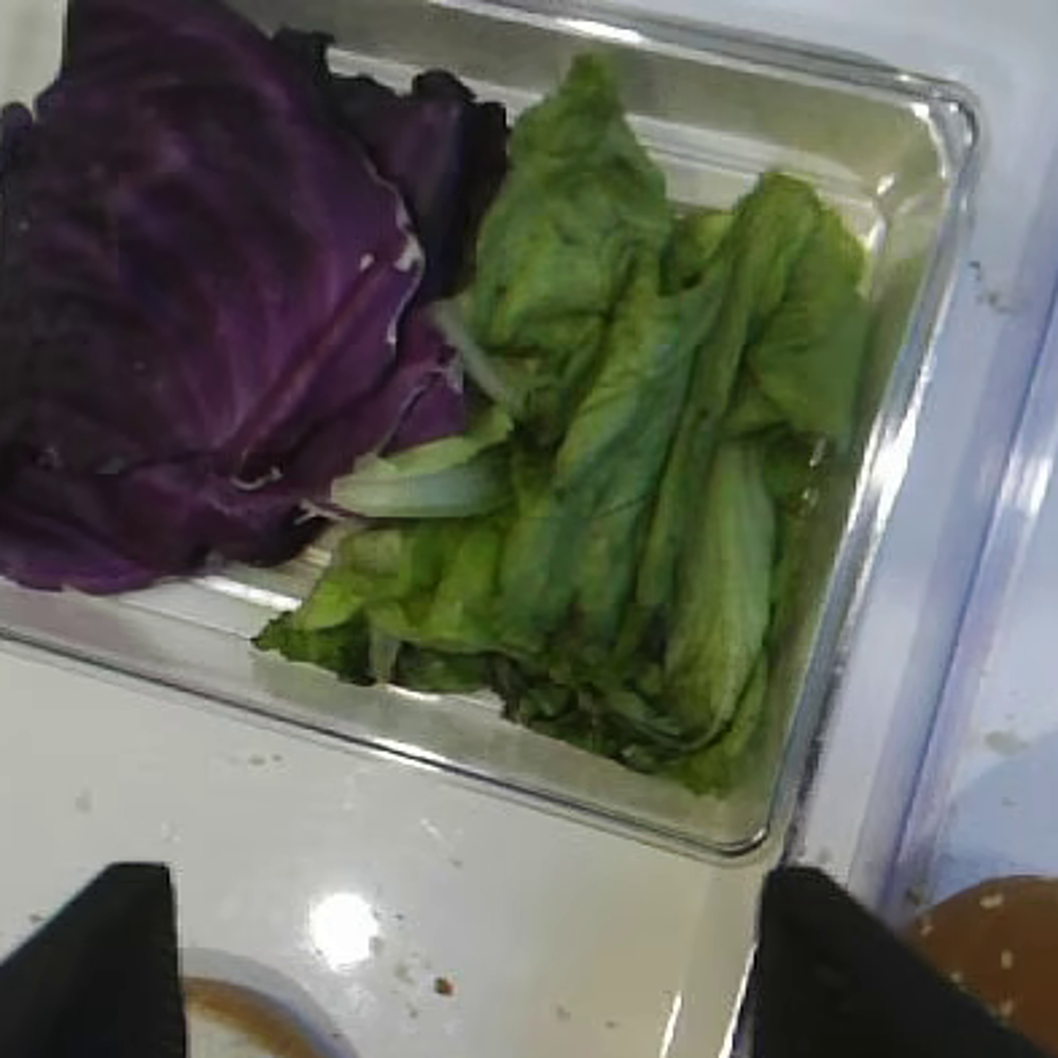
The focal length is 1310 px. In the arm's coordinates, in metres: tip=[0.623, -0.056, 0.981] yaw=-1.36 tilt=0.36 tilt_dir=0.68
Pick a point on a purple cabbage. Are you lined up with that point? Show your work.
Purple cabbage: at (203, 337)
Going straight down, the gripper lands at: (582, 735)
Error right in the image: about -0.072 m
Error up in the image: about 0.076 m
Image right, in the arm's axes = (cos(yaw), sin(yaw)) = (cos(-1.36), sin(-1.36)) = (0.209, -0.978)
Image up, in the arm's axes = (-sin(yaw), cos(yaw)) = (0.978, 0.209)
Move = error right * image right + error up * image up = -0.072 * (0.209, -0.978) + 0.076 * (0.978, 0.209) = (0.059, 0.086) m
Target = tip + move = (0.623, -0.056) + (0.059, 0.086) = (0.682, 0.030) m
Distance to move = sqrt(0.059^2 + 0.086^2) = 0.104 m
Lined up (within 0.02 m)? 0.104 >= 0.02, so no
